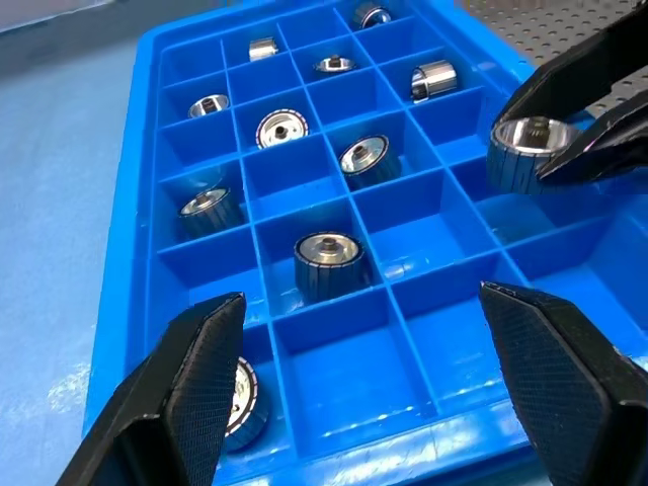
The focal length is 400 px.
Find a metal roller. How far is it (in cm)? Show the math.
Location: (524, 144)
Endpoints: (524, 193), (537, 117)
Size in pixels = √((537 - 524)² + (193 - 117)²) = 77 px
Actual size ≈ 3.2 cm
Depth = focal length · actual size / size in pixels = 400 · 3.2 / 77 = 16.6 cm
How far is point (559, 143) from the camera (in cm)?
15.1
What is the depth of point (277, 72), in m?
0.297
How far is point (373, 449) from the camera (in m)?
0.113
